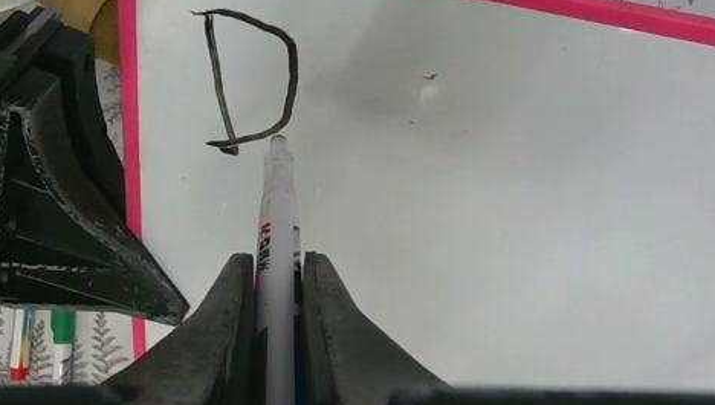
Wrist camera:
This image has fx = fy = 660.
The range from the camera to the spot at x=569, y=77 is 196 mm.
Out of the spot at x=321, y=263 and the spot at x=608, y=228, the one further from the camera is the spot at x=608, y=228.
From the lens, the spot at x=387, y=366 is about 86 mm away.
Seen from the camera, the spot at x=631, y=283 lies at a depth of 236 mm.
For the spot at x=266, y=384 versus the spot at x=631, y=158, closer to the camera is the spot at x=266, y=384.
